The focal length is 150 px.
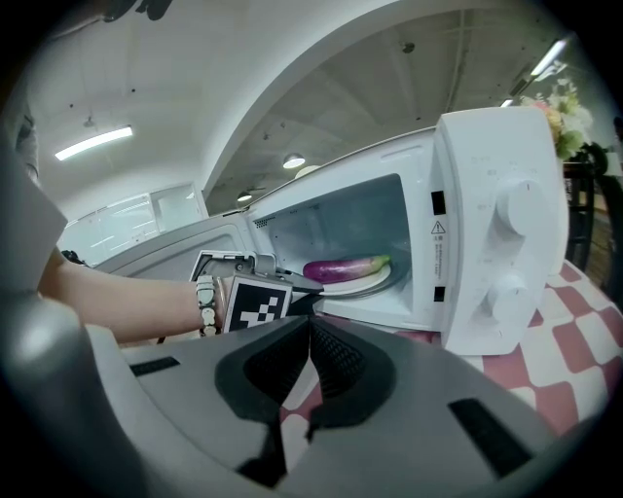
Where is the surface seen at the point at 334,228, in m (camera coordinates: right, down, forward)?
(0.075, -0.065, 0.487)

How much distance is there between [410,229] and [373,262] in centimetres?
12.6

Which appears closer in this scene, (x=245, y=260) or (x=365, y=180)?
(x=365, y=180)

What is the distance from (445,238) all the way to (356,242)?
348 millimetres

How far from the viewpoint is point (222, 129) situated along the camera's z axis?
150.2cm

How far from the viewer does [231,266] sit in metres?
0.178

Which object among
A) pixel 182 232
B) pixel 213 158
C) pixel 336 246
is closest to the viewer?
pixel 182 232

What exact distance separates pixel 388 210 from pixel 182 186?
3804 mm

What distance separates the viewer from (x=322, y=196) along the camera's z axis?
194mm

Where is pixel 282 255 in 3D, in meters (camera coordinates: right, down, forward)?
(-0.078, 0.022, 0.388)

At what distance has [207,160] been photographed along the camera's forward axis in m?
2.096

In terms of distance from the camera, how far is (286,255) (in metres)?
0.401

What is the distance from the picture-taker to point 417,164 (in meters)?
0.110

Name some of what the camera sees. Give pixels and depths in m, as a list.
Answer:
- eggplant (342,268): 0.258 m

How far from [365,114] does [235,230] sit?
4.465 m

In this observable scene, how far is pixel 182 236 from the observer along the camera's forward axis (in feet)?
0.694

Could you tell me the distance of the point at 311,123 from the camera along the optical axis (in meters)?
2.955

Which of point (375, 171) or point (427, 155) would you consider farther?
point (375, 171)
